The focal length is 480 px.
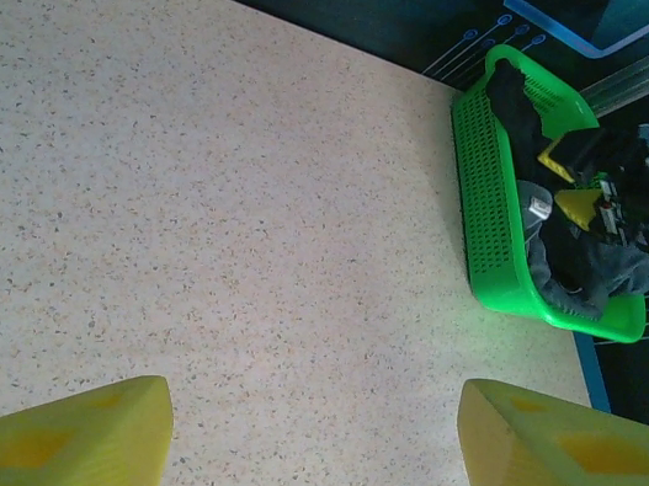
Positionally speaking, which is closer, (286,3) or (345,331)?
(345,331)

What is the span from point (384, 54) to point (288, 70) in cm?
17.0

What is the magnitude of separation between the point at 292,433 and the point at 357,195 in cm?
25.4

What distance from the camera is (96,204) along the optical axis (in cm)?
36.0

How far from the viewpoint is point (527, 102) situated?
22.55 inches

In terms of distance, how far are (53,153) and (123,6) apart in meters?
0.167

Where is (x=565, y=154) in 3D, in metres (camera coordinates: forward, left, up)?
(0.495, -0.248, 0.091)

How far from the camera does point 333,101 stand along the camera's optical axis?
549 millimetres

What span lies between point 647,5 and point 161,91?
59.2 centimetres

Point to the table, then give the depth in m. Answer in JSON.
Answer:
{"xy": [160, 177], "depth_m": 0.398}

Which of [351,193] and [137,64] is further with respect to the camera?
[351,193]

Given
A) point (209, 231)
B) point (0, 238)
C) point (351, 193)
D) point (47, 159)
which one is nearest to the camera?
point (0, 238)

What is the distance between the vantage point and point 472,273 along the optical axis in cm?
59.1

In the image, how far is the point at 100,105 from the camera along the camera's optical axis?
384 millimetres

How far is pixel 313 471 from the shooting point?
0.403 meters

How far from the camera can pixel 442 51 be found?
0.633 meters

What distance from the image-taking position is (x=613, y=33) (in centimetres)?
63.3

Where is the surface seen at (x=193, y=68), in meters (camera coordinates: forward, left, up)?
(0.449, 0.125, 0.168)
